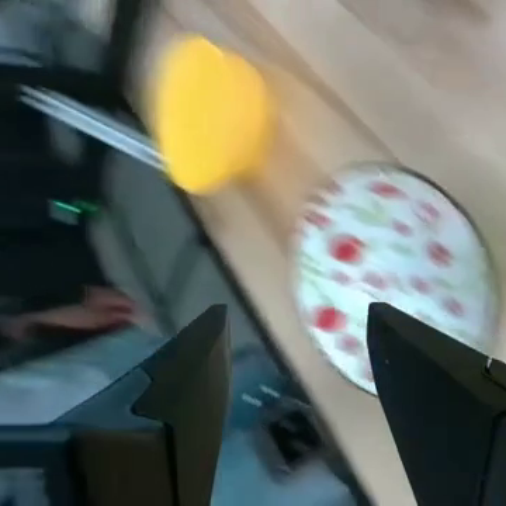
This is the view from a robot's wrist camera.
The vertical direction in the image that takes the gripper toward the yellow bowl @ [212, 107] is up.
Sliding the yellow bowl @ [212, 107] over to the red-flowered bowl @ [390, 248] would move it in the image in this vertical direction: down.
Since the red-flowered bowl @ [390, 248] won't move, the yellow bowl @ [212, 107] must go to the right in the image to meet it.
